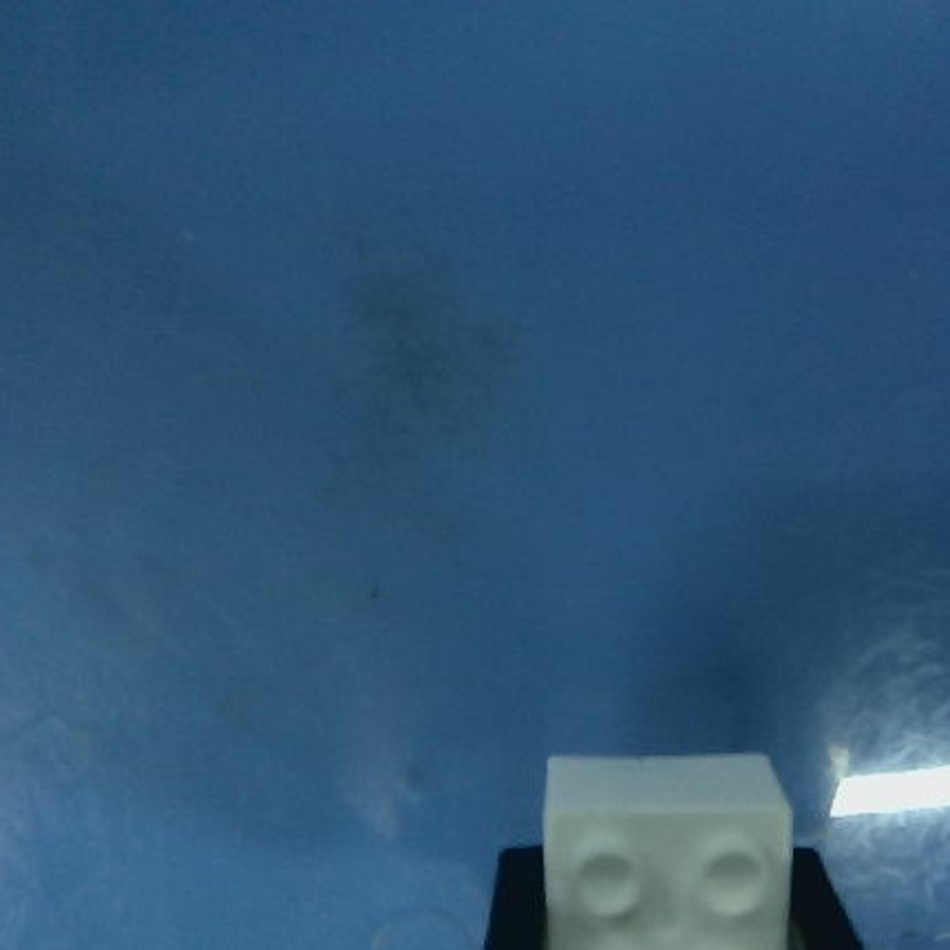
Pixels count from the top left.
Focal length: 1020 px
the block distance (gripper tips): 28 mm.
